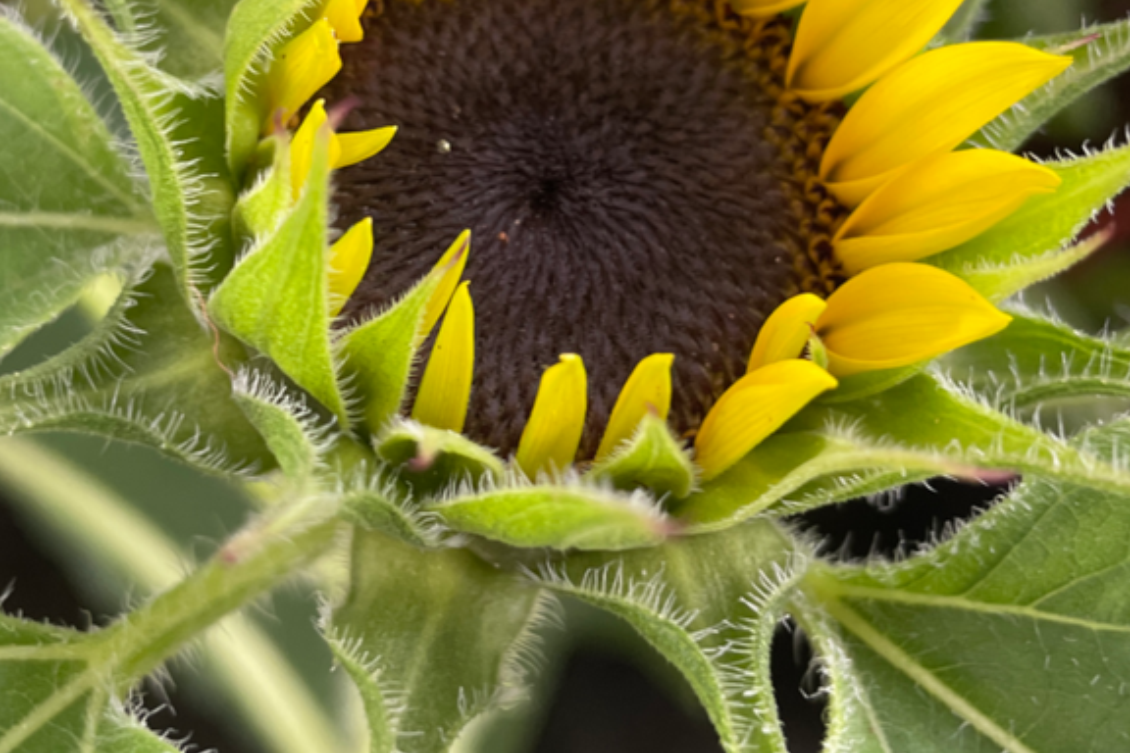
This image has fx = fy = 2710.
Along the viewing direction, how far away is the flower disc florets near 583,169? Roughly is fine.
approximately 26 centimetres

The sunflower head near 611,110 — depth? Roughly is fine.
approximately 27 centimetres

